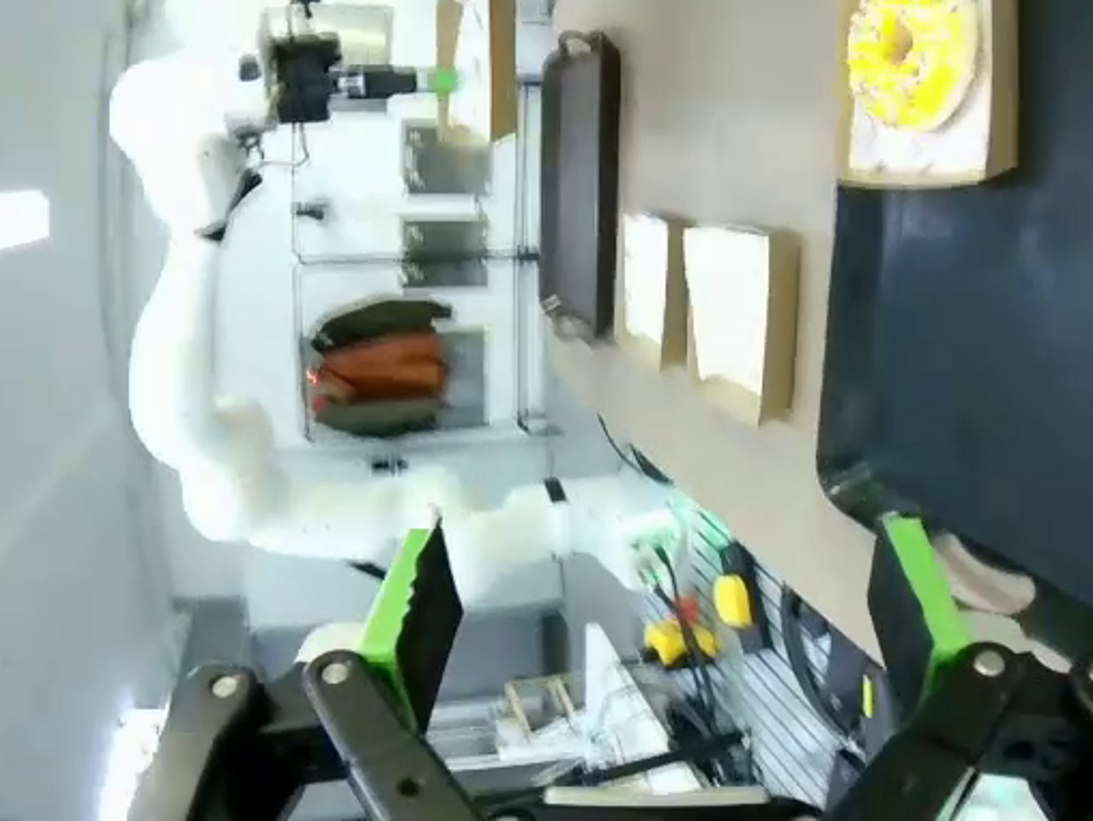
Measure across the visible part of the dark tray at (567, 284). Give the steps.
Actual size ≈ 41.4 cm
Opposite edges: (577, 336), (581, 35)
Size in the image = √((581 - 577)² + (336 - 35)²) = 301 px
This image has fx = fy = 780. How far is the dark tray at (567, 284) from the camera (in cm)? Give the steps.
Depth = focal length · actual size / size in the image = 780 · 41.4 / 301 = 107.3 cm
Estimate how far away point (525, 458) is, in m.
4.782
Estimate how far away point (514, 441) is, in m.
4.747
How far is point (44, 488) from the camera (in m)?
2.474
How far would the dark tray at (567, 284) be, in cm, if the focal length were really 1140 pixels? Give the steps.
Depth = focal length · actual size / size in the image = 1140 · 41.4 / 301 = 156.8 cm
